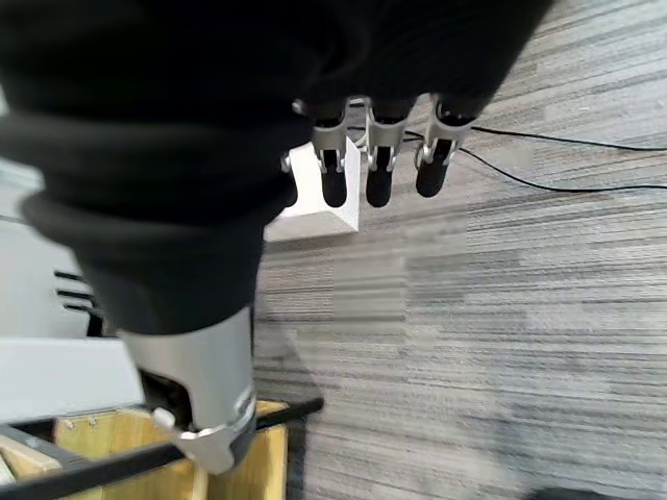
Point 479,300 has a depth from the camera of 557 millimetres.
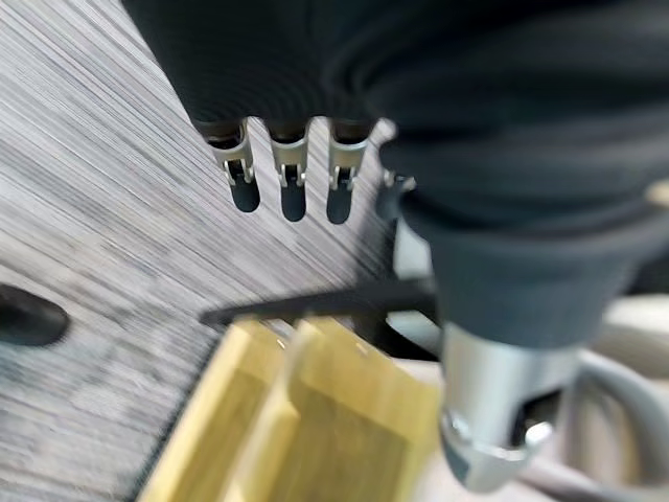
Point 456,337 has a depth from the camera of 59 millimetres.
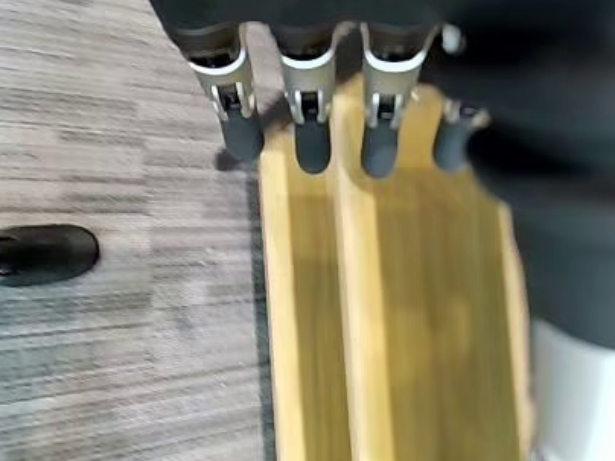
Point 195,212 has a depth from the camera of 625 millimetres.
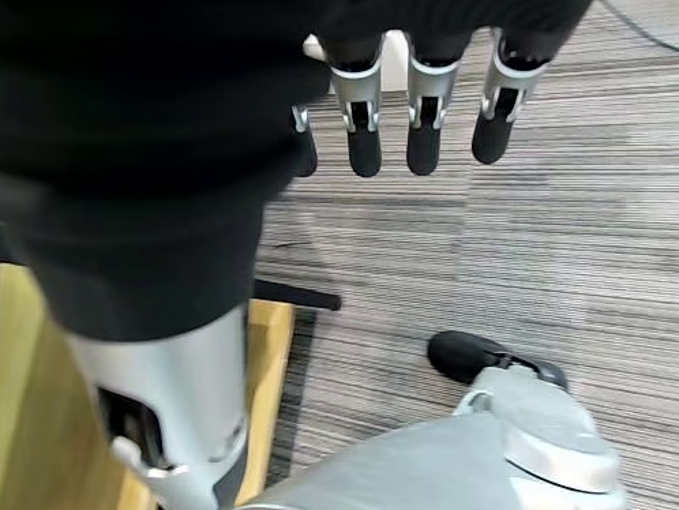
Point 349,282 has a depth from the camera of 652 millimetres.
